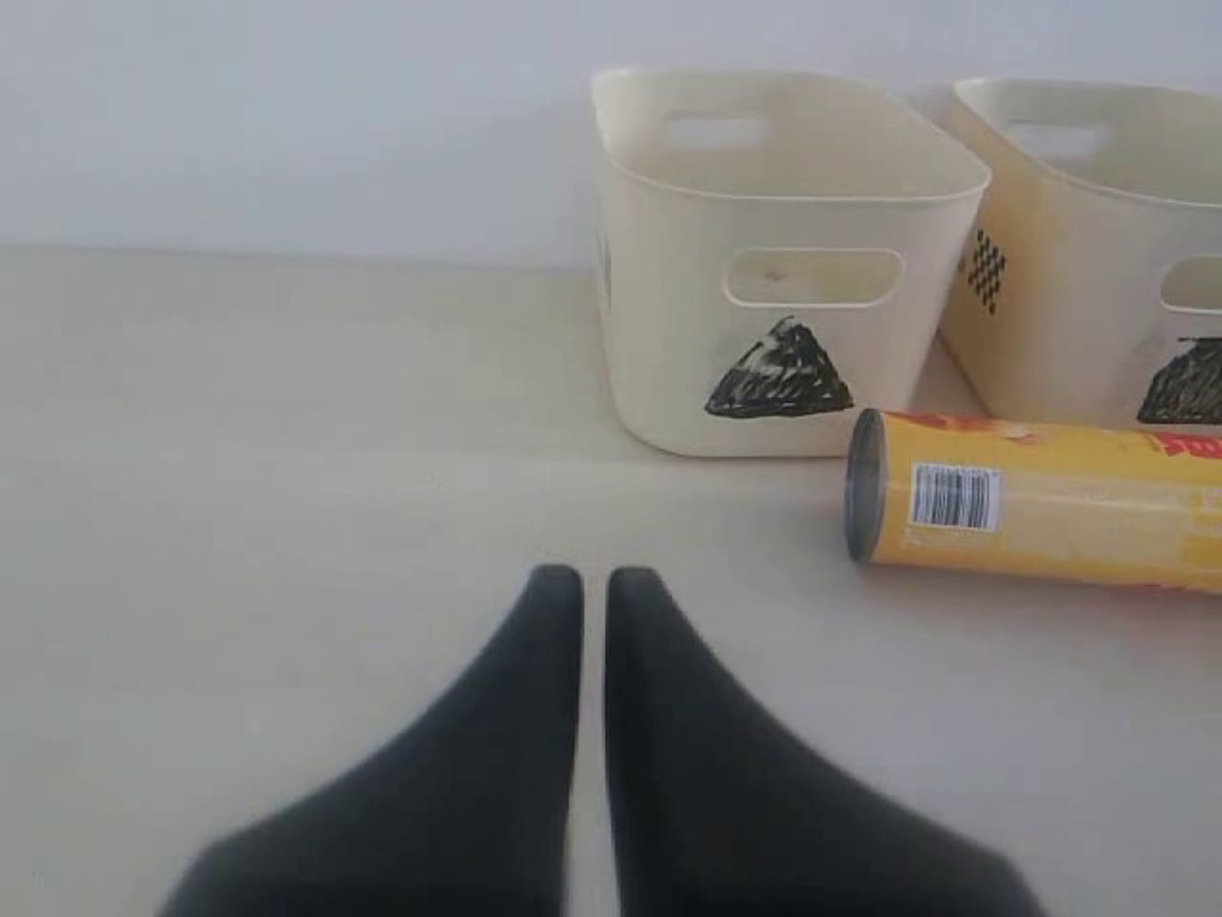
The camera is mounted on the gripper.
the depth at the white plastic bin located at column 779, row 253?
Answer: approximately 41.9 cm
